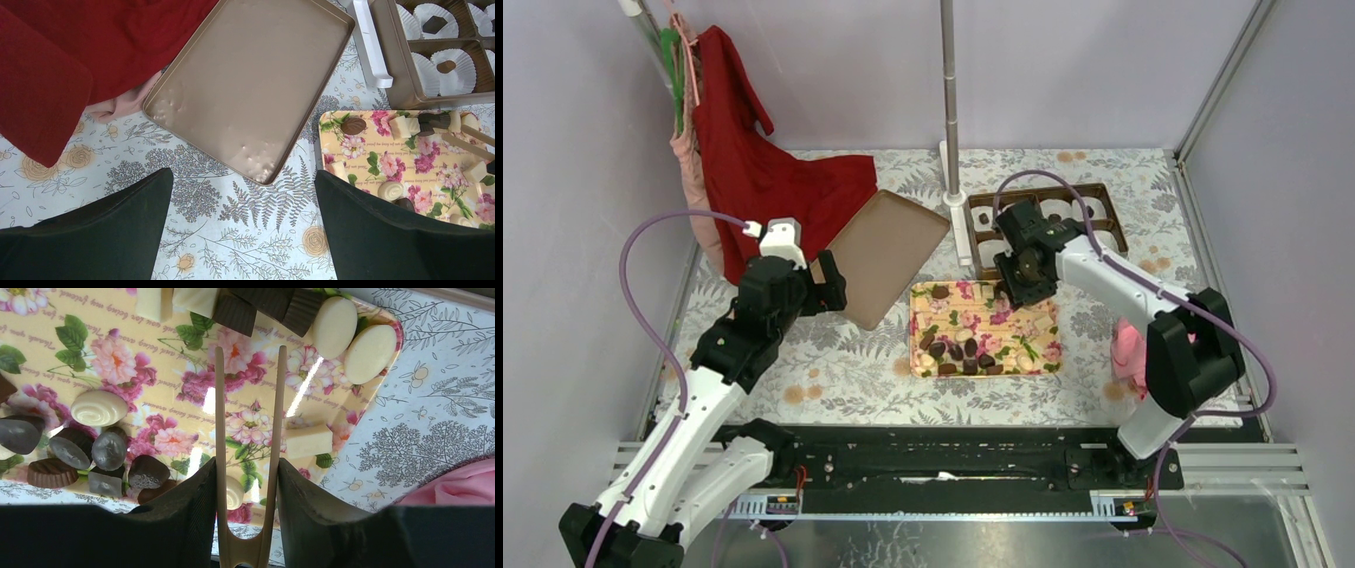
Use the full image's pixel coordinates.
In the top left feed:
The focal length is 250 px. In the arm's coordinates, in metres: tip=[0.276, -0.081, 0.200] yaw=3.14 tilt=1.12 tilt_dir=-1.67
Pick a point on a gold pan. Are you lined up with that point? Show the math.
Gold pan: at (251, 87)
Spot straight below the gripper: (220, 190)
Offset right in the image ~ 0.041 m
Offset up in the image ~ 0.150 m
Image right, in the arm's axes = (cos(yaw), sin(yaw)) = (cos(3.14), sin(3.14)) = (-1.000, 0.002)
Image up, in the arm's axes = (-sin(yaw), cos(yaw)) = (-0.002, -1.000)
Move = offset right * image right + offset up * image up = 0.041 * (-1.000, 0.002) + 0.150 * (-0.002, -1.000) = (-0.041, -0.150) m
New position = tip + move = (0.276, -0.081) + (-0.041, -0.150) = (0.235, -0.231) m
Distance to move = sqrt((-0.041)**2 + (-0.150)**2) = 0.156 m
Lined up (within 0.02 m)? 0.156 >= 0.02, so no
